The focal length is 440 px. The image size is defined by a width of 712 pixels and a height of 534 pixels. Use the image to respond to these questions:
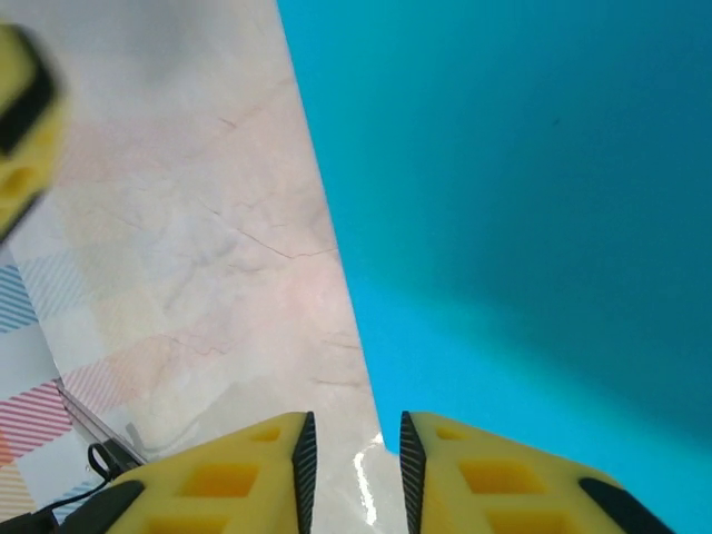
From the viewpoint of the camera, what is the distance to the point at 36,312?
0.549 meters

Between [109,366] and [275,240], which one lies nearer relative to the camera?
[275,240]

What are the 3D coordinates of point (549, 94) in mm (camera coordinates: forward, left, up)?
(84, -38, 34)

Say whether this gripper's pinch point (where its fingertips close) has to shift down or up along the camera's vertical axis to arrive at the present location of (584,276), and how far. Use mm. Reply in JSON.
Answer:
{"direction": "up", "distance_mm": 33}

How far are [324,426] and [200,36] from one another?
15.3cm

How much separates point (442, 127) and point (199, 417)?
0.787ft

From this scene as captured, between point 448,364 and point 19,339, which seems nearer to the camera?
point 448,364

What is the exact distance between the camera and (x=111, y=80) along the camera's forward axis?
20.7 centimetres

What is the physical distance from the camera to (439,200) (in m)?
0.107

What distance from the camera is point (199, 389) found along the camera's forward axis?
0.837 ft

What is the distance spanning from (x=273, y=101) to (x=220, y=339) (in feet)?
0.405

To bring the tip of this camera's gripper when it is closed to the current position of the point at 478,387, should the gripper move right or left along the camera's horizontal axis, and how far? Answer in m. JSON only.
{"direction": "right", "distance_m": 0.033}

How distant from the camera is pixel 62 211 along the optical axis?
1.083ft

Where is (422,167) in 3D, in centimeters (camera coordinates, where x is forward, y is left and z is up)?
(10.8, -1.8, 2.5)

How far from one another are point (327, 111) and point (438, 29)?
39mm

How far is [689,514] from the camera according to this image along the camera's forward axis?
0.091m

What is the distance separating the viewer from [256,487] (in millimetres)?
61

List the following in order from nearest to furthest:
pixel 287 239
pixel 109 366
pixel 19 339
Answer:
1. pixel 287 239
2. pixel 109 366
3. pixel 19 339

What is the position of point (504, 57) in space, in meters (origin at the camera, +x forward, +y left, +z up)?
(0.087, -0.031, 0.042)

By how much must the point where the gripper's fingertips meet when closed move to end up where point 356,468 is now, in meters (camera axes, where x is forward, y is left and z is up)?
(0.078, -0.001, -0.043)

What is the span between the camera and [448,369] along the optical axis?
123 mm

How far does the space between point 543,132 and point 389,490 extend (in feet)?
0.438

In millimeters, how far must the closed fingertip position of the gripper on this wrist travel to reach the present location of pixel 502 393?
43

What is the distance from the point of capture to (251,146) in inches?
5.92

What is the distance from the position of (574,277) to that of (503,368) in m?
0.031

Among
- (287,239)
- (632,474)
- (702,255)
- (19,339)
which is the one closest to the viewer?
(702,255)

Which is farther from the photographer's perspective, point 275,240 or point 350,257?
point 275,240
